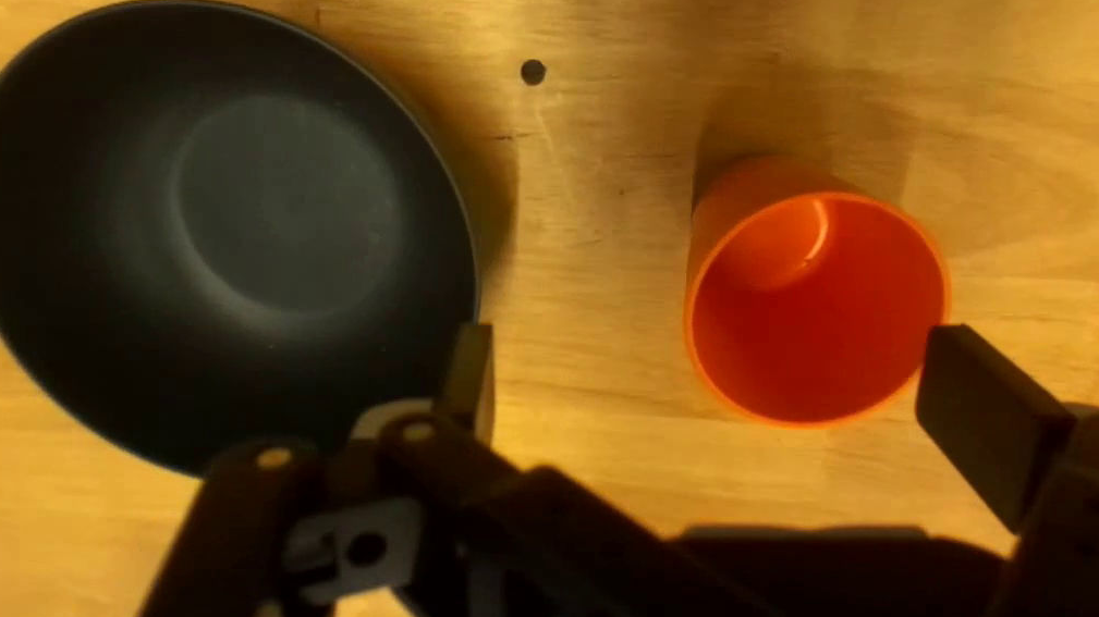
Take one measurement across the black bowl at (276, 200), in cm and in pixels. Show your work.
Real size ≈ 16.6 cm
Opposite edges: (0, 334), (418, 125)
Size in pixels = √((418 - 0)² + (334 - 125)²) = 467 px
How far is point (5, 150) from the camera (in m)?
0.272
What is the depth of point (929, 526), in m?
0.371
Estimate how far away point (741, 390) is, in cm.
25.0
